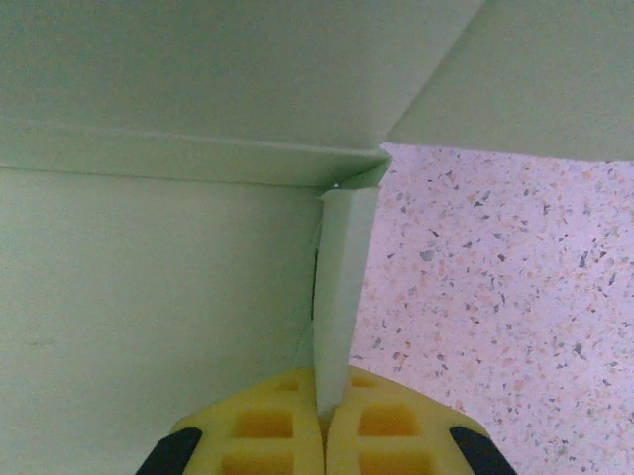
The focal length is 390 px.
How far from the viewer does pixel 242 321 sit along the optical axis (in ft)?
0.34

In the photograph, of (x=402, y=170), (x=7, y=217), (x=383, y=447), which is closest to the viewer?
(x=383, y=447)

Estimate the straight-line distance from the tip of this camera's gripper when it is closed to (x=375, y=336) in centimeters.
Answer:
2.8

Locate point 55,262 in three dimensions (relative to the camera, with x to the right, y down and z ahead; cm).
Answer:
(-6.2, 0.5, 9.1)

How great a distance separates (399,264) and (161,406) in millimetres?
76

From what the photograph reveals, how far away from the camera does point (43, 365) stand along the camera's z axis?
92 millimetres

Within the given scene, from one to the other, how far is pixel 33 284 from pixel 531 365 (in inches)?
5.92

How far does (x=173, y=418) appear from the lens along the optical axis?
0.10 metres

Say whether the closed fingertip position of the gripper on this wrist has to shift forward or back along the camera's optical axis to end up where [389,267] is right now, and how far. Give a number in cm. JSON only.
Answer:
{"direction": "forward", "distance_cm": 2.1}

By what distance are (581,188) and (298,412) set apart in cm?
12.3

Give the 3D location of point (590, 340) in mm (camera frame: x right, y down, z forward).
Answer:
(99, 36, 139)

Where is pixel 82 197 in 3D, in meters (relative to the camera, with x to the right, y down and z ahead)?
(-0.056, -0.010, 0.091)

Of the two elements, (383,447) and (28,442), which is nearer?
(383,447)

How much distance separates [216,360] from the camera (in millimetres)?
103

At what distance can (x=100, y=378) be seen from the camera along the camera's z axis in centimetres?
9.6

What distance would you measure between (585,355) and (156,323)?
0.478 ft

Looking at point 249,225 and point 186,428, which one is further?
point 249,225

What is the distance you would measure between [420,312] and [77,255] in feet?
0.31

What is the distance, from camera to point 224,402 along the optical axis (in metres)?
0.07

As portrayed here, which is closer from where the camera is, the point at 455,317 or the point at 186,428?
the point at 186,428

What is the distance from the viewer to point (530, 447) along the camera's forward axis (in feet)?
0.45

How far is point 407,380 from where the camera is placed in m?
0.12

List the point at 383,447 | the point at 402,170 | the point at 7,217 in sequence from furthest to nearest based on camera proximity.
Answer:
the point at 402,170, the point at 7,217, the point at 383,447

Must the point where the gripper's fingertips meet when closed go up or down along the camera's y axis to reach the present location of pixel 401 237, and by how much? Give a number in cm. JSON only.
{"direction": "up", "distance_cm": 3.6}

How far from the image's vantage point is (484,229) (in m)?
0.12

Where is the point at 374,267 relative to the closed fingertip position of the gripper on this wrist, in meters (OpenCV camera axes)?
(0.015, -0.027, 0.020)

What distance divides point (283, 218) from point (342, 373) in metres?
0.04
